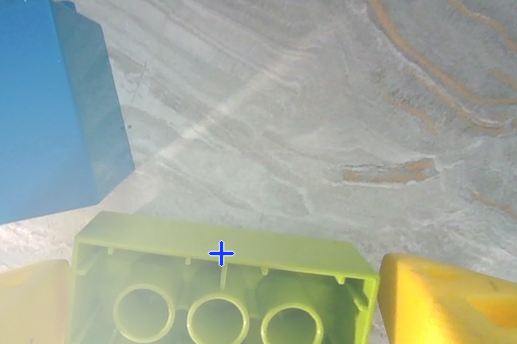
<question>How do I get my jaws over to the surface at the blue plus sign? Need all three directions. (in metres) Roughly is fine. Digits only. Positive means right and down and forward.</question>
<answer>0.00, -0.01, 0.00</answer>
